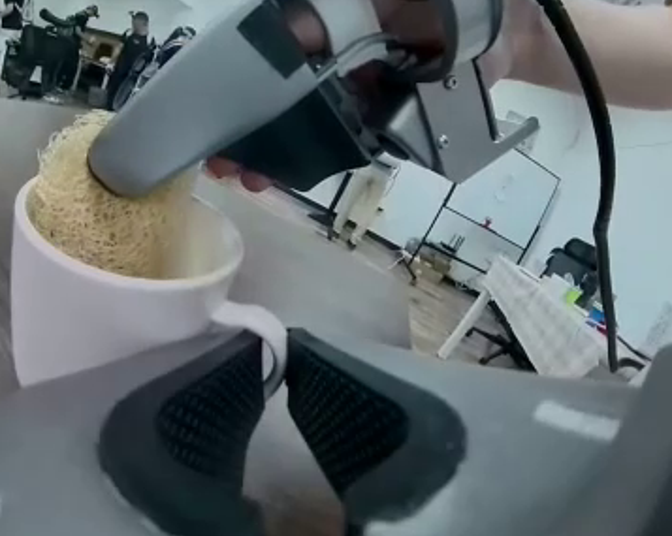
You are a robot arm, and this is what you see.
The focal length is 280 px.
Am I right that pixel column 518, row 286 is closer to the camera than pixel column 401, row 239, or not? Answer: yes
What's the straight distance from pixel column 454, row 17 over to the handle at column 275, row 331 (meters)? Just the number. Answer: 0.121
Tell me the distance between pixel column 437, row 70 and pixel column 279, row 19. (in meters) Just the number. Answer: 0.064
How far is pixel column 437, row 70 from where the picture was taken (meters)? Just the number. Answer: 0.093
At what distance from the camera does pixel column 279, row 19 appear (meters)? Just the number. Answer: 0.064
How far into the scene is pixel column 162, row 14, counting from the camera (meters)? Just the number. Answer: 2.473
